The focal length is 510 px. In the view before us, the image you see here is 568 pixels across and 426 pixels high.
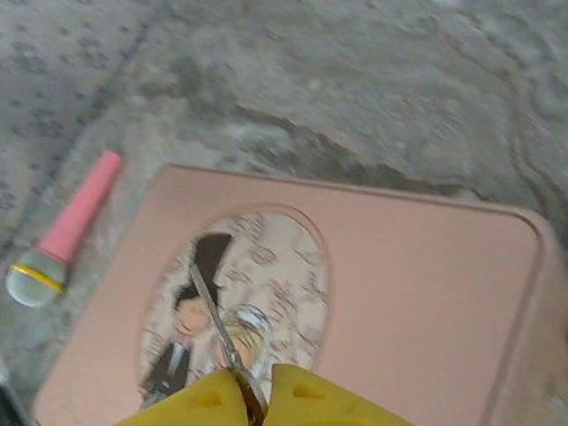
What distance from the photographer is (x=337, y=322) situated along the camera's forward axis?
0.201 metres

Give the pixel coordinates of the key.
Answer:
[219,331]

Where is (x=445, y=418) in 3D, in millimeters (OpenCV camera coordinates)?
(50, 64, 163)

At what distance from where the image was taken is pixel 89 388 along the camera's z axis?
0.265 meters

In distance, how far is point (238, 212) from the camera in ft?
0.866

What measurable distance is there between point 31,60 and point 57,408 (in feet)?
1.620

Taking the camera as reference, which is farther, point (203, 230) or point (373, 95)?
point (373, 95)

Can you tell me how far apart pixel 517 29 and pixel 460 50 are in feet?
0.114

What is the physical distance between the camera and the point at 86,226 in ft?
1.666

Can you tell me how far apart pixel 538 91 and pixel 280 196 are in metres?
0.164

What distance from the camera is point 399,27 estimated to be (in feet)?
1.262

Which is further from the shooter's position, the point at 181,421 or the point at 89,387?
the point at 89,387

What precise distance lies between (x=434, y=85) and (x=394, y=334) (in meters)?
0.209

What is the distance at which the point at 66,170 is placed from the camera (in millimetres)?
616

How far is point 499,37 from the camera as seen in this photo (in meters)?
0.327

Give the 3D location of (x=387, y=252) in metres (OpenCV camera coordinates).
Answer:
(0.040, 0.015, 0.202)

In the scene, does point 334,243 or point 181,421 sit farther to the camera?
point 334,243

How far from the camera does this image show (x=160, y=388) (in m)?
0.238
